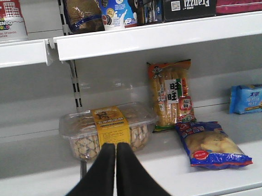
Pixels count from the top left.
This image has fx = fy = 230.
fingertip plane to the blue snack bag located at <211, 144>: 32.5 cm
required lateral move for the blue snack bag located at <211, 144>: right
